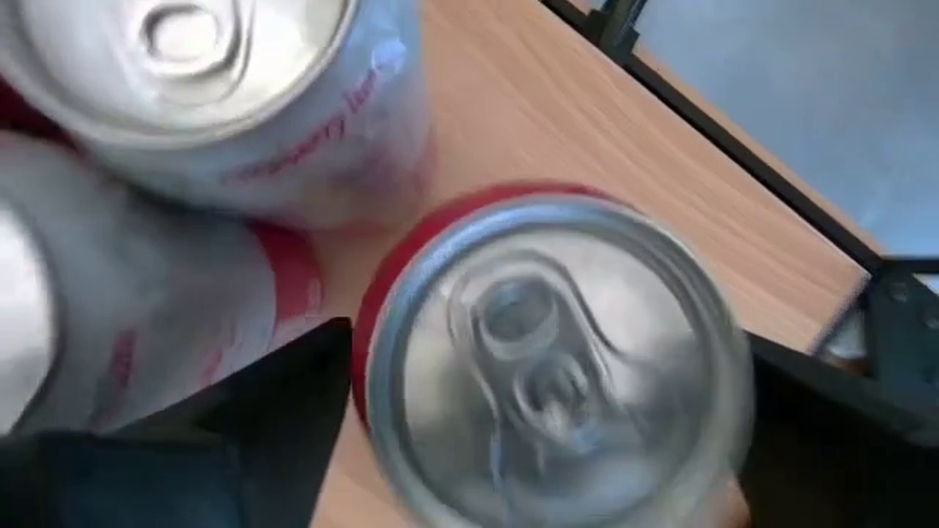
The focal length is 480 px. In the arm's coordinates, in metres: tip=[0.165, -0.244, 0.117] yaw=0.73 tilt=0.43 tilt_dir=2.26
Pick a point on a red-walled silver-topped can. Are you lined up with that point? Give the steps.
Red-walled silver-topped can: at (550, 365)
Spot straight below the gripper: (512, 344)
Error right in the picture ≈ 0.001 m
Error up in the picture ≈ 0.001 m
Picture right, in the arm's axes = (cos(yaw), sin(yaw)) = (cos(0.73), sin(0.73)) = (0.745, 0.667)
Picture up, in the arm's axes = (-sin(yaw), cos(yaw)) = (-0.667, 0.745)
Move = error right × picture right + error up × picture up = 0.001 × (0.745, 0.667) + 0.001 × (-0.667, 0.745) = (0.000, 0.001) m
New position = tip + move = (0.165, -0.244) + (0.000, 0.001) = (0.165, -0.243) m
Length of the move = √(0.000² + 0.001²) = 0.001 m
Lined up (within 0.02 m)? 0.001 < 0.02, so yes
